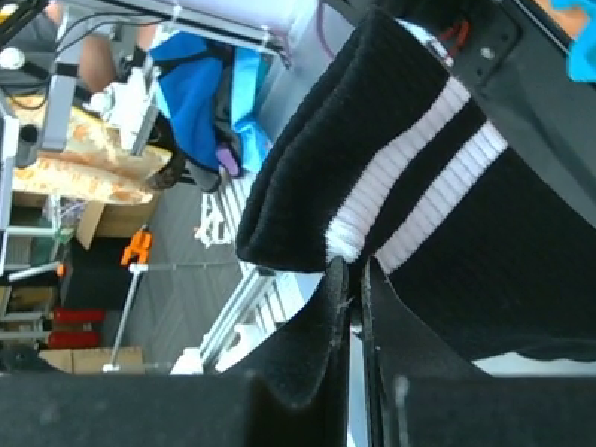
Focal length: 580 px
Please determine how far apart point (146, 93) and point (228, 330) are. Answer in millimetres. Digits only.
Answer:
798
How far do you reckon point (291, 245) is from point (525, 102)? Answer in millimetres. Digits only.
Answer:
422
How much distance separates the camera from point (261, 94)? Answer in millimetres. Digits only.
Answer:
950
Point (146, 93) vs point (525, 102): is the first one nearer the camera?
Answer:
nope
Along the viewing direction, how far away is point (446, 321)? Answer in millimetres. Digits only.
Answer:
150
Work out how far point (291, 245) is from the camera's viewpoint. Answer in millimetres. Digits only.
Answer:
143
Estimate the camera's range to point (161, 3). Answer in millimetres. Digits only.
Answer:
816
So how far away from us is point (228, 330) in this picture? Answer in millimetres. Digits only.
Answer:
948
